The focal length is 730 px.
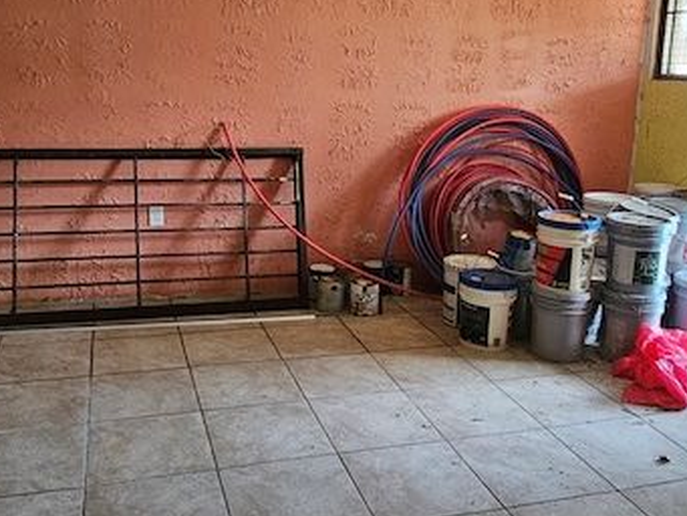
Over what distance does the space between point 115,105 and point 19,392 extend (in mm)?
1681

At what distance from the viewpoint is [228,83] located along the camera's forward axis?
14.0 feet

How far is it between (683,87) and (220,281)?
10.6 feet

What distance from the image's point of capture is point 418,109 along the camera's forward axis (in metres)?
4.67

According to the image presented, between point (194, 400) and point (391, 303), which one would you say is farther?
point (391, 303)

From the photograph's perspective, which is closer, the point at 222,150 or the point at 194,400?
the point at 194,400

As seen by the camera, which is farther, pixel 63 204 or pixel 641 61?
pixel 641 61

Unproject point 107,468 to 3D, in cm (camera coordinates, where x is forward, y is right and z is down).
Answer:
(273, -85, 75)

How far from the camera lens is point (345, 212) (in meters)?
4.70

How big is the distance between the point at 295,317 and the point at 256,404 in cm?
112

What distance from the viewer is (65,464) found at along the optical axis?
2744mm

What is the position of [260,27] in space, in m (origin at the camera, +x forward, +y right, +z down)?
(4.22, -0.49, -1.37)

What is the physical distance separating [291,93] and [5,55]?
5.29ft

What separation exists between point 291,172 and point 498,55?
1.58 metres

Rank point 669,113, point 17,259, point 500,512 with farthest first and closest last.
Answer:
point 669,113, point 17,259, point 500,512

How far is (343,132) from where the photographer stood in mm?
4555

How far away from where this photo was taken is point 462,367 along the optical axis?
12.4 ft

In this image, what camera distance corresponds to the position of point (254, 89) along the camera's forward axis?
4.31 meters

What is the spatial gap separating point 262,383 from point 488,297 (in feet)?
4.25

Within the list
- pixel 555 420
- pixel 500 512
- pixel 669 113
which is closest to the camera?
pixel 500 512

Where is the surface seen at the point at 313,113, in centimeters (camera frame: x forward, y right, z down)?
(446, -19, -90)

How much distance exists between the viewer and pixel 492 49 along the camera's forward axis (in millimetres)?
4715

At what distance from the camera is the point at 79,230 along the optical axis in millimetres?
4218
